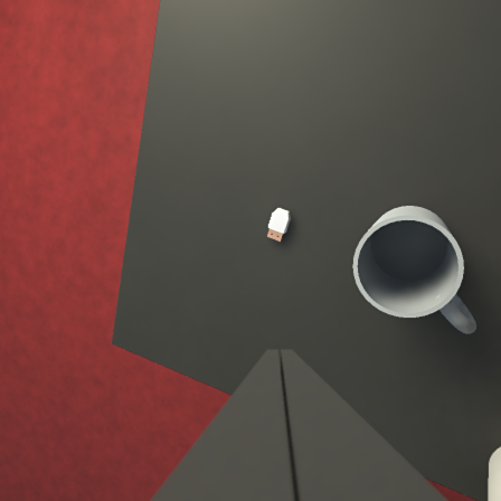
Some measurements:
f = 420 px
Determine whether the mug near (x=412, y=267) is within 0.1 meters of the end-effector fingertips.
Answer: No
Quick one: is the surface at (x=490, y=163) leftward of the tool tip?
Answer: No
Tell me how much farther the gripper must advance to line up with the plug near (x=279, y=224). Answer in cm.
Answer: 27.5 centimeters
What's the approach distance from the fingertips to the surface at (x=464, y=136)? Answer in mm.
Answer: 236 millimeters
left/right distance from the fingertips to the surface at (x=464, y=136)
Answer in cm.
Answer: 15.7 centimeters right
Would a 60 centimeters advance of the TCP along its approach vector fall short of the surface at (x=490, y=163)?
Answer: No
